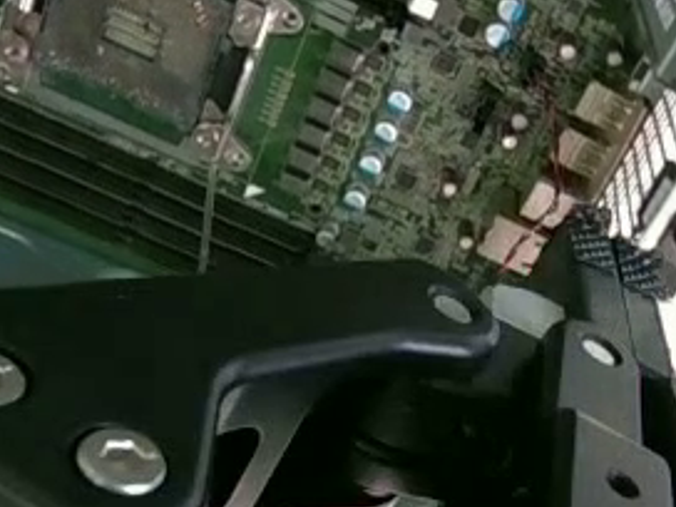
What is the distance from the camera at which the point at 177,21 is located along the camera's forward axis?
1.168 ft

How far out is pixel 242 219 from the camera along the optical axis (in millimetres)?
385

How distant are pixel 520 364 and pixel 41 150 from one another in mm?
303

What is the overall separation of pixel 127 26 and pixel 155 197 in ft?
0.205

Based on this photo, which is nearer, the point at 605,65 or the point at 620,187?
the point at 620,187

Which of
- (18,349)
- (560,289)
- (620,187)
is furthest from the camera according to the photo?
(620,187)

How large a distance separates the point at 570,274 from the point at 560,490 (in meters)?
0.067

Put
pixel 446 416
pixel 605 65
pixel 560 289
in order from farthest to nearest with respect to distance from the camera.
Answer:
pixel 605 65 → pixel 560 289 → pixel 446 416

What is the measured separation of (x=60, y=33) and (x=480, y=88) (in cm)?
14.5

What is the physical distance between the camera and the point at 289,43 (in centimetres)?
35.3

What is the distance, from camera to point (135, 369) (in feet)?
0.283

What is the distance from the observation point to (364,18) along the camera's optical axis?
0.344 meters

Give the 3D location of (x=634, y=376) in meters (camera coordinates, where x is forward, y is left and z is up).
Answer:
(0.114, -0.036, -0.015)

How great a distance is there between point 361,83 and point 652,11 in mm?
119

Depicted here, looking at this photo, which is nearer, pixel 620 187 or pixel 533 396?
pixel 533 396

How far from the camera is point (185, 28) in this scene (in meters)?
0.357

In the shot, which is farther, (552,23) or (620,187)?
(552,23)

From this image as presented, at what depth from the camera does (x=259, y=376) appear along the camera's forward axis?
9.3 cm

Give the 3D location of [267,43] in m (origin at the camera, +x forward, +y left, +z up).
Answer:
(0.354, 0.022, 0.071)

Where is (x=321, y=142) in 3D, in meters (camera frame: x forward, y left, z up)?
(0.360, 0.004, 0.038)

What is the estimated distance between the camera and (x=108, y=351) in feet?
0.286

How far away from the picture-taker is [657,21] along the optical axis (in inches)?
9.97
